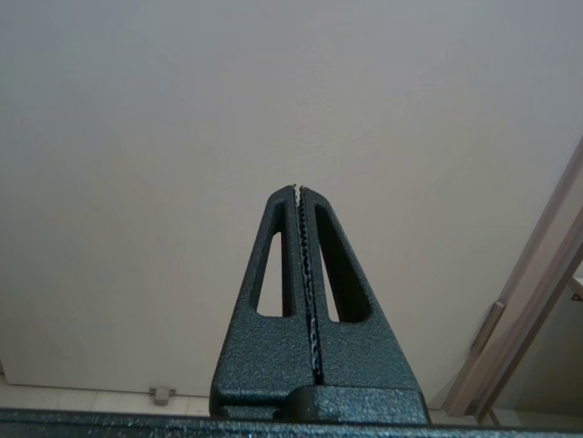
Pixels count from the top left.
Find the depth of the point at (551,413). Give it in cm.
83.9
how far away is the point at (166,295) from the camera in this shot
Give it in cm.
66.4
Depth to the point at (560,336), please. Give it in cm.
71.5
Say which is more distant from the camera: the point at (517,107) or the point at (552,230).
point at (552,230)
